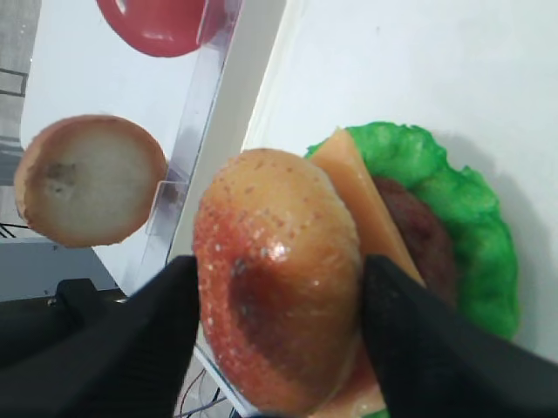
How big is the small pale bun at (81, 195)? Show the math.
Physical size ≈ 9.3 cm
Endpoints: (61, 244), (114, 117)
Apparent size = √((114 − 61)² + (244 − 117)²) = 138 px
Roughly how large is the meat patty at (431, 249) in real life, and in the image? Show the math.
Physical size ≈ 4.3 cm
Endpoints: (399, 184), (456, 298)
Apparent size = √((456 − 399)² + (298 − 184)²) = 127 px
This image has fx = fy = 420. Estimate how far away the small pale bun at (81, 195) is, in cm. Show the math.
Distance = focal length × physical size / apparent size = 420 × 9.3 / 138 = 28.3 cm
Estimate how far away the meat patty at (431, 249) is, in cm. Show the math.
Distance = focal length × physical size / apparent size = 420 × 4.3 / 127 = 14.2 cm
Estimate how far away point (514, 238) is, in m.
0.16
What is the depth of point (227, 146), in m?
0.28
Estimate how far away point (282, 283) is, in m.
0.11
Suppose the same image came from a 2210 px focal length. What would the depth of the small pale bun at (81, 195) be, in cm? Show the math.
Distance = focal length × physical size / apparent size = 2210 × 9.3 / 138 = 148.9 cm
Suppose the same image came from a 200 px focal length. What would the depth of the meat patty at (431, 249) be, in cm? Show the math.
Distance = focal length × physical size / apparent size = 200 × 4.3 / 127 = 6.8 cm
